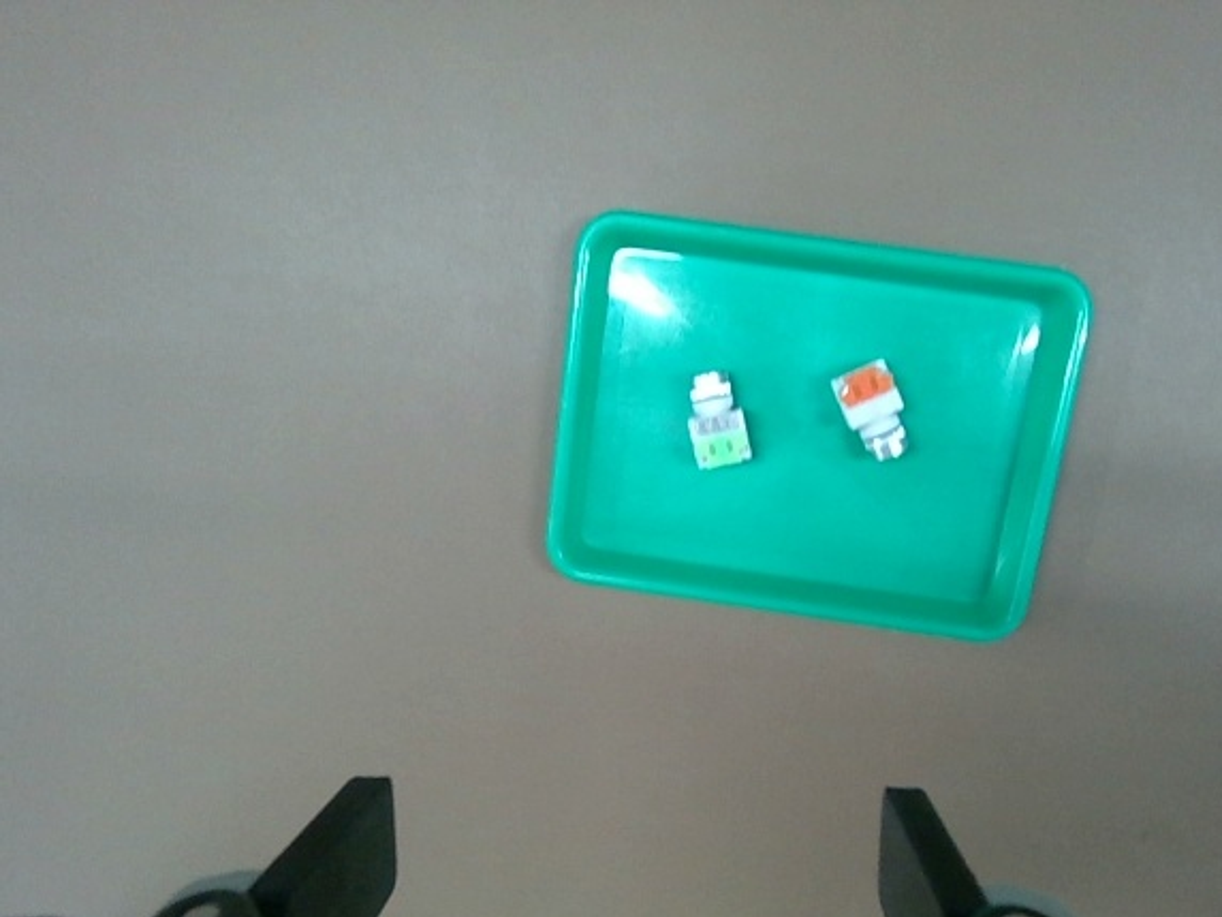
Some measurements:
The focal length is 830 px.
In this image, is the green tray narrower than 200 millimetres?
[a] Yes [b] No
[b]
